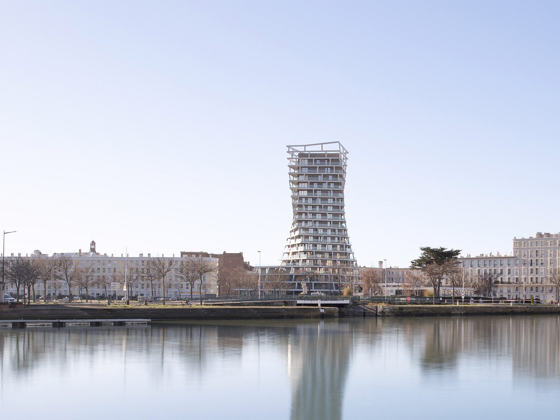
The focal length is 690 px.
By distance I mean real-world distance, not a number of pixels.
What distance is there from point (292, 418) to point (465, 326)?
52.6m

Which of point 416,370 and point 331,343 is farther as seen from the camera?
point 331,343

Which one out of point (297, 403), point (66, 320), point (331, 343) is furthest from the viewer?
point (66, 320)

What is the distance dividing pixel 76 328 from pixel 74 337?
35.1 feet

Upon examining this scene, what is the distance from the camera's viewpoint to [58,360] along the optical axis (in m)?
37.6

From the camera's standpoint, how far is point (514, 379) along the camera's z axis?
108 ft

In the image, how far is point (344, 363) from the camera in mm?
38671

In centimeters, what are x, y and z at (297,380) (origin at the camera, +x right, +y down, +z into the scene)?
(82, 806, 3271)

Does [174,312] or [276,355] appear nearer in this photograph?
[276,355]

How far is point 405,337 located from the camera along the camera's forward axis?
57.2 meters

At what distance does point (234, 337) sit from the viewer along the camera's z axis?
53.4 meters

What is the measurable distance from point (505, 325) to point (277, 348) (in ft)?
126

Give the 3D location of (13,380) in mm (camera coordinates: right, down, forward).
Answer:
(-11706, 7494, 30776)

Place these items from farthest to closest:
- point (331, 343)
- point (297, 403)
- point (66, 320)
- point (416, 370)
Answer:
point (66, 320)
point (331, 343)
point (416, 370)
point (297, 403)

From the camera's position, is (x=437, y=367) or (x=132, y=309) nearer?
(x=437, y=367)

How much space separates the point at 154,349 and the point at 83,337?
10.8 meters

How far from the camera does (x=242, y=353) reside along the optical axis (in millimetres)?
42742

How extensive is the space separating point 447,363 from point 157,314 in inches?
1555

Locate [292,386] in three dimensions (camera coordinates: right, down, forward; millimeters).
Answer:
(580, 7915, 30985)

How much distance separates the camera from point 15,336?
52058mm

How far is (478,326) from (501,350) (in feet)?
88.5

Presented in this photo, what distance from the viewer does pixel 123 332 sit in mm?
57624

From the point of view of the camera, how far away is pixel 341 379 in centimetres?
3279
